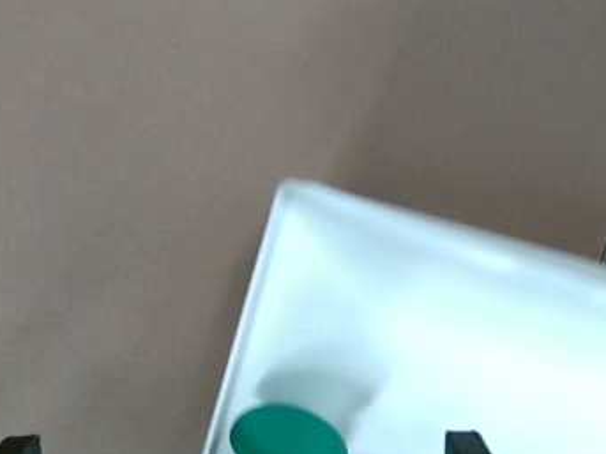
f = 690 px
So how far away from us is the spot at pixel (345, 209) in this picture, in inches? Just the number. 8.6
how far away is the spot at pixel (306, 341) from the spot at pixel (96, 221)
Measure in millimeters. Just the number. 127
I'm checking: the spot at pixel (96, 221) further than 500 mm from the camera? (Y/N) N
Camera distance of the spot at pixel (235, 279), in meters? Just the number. 0.316
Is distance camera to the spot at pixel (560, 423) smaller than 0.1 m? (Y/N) N
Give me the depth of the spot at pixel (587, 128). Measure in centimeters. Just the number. 30.6
